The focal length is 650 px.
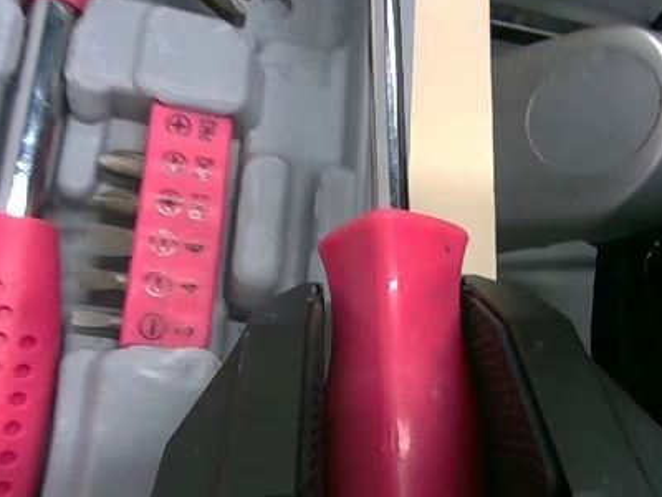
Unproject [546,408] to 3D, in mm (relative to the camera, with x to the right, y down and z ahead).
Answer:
(22, 16, 65)

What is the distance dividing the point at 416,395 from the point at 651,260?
0.244 m

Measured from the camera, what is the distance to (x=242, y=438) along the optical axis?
0.064 m

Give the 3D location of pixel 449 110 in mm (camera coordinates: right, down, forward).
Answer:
(30, -35, 164)

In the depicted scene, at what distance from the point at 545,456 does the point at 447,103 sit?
11.8cm

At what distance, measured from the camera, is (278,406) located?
6.8 centimetres

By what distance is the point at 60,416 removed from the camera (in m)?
0.117

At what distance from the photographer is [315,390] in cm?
7.2

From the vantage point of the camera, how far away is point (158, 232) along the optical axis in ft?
0.411

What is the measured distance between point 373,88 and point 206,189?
0.041 m

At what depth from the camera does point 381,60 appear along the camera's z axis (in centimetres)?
11.0

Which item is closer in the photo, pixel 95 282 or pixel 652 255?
pixel 95 282

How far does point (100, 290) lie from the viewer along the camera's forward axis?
12.6 centimetres

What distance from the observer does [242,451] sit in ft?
0.207

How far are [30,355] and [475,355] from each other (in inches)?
3.07

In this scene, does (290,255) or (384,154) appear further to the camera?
(290,255)

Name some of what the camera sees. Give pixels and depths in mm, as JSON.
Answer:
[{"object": "screwdriver", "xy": [391, 395], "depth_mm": 79}]

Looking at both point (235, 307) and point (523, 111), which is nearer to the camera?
point (235, 307)
